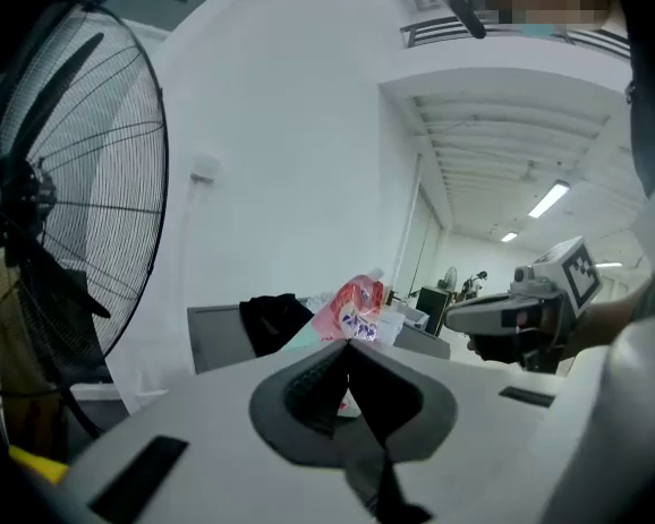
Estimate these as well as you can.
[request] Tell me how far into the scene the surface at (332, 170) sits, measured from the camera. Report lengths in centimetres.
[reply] Close to 92.3 centimetres.
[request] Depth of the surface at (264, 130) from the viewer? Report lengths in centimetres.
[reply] Maybe 59.4 centimetres.
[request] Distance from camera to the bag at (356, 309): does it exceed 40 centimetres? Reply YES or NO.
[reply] NO
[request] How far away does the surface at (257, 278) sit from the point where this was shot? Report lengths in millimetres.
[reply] The depth is 778 millimetres.
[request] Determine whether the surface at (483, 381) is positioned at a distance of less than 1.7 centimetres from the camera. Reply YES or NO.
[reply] NO
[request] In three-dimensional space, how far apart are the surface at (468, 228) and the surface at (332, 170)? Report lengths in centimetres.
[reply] Somewhere around 532.4 centimetres.
